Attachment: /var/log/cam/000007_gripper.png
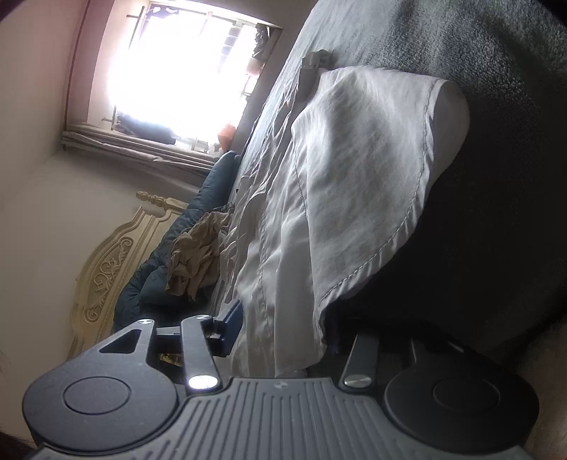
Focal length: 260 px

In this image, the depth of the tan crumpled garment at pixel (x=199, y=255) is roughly 0.9 meters.
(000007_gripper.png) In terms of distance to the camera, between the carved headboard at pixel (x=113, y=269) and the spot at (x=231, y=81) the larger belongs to the spot at (x=231, y=81).
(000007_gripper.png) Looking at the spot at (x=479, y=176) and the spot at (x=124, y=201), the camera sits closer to the spot at (x=479, y=176).
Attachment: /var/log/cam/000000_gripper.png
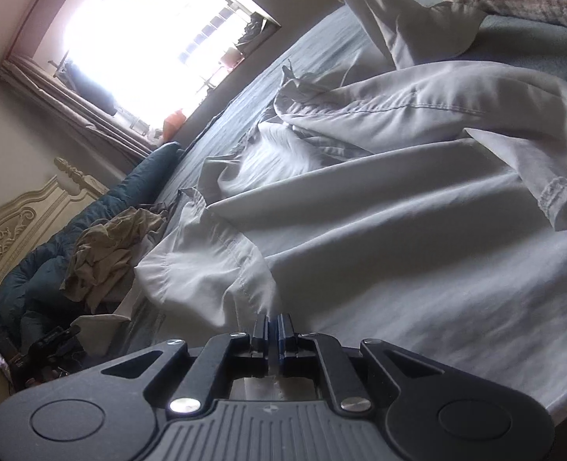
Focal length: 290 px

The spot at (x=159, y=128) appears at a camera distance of 2.5 meters.
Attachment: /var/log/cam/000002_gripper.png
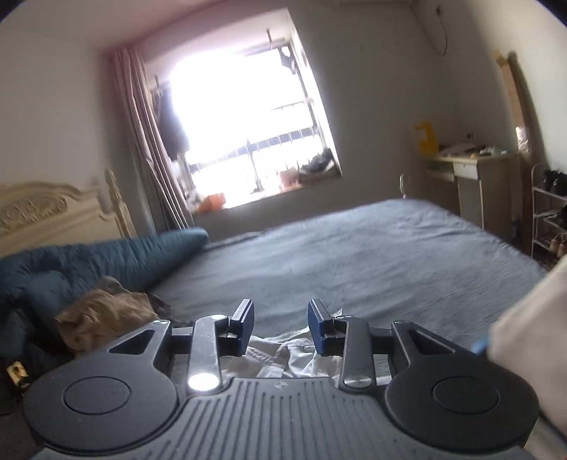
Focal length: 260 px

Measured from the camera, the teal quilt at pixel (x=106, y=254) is 1.1 meters away.
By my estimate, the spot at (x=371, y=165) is 2.0 meters from the camera.
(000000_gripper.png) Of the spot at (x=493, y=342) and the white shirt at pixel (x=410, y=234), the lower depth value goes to the spot at (x=493, y=342).
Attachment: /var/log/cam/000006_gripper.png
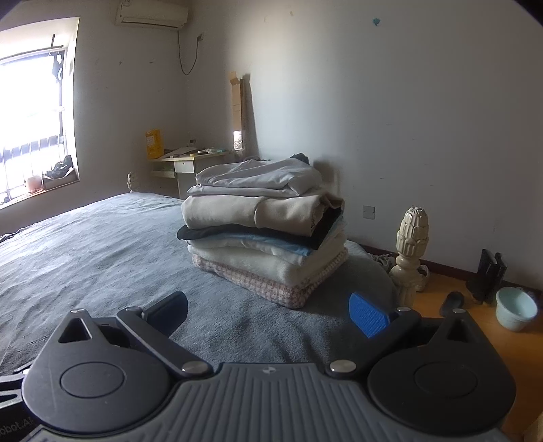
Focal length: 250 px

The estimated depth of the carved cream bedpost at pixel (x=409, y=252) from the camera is 0.5 meters.
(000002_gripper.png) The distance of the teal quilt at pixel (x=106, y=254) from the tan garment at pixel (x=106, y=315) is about 0.6 meters.
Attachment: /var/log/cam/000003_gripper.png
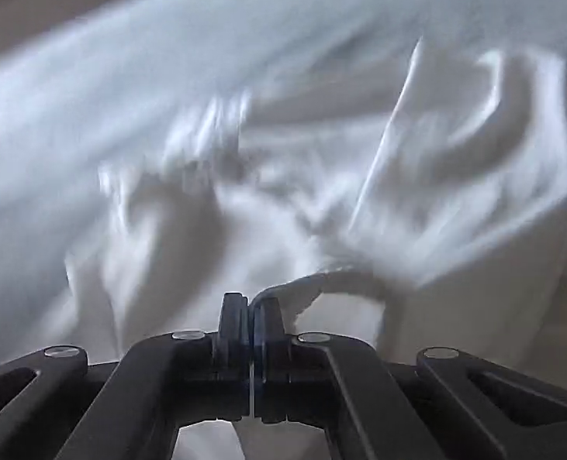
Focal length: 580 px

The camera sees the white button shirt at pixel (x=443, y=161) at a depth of 0.4 meters.
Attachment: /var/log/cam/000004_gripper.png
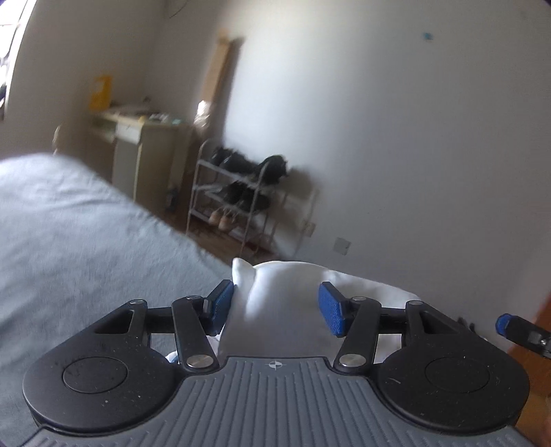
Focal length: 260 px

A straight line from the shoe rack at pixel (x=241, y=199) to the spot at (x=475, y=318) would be 1.6 meters long.
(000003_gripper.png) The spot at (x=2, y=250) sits 0.5 meters from the camera.
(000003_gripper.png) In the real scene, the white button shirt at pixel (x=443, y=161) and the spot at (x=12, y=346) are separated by 0.3 meters, point to point.
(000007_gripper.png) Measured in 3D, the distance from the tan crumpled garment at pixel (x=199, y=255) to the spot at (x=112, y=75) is 2.7 meters.
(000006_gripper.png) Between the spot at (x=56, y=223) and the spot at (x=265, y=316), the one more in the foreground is the spot at (x=265, y=316).
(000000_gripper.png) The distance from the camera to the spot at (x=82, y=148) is 2.0 meters.
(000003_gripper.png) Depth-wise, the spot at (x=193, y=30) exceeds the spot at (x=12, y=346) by 0.6 meters.
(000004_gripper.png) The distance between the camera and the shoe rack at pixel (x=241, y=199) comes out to 1.5 meters.
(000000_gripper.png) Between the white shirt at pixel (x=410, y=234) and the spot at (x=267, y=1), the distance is 2.3 meters.
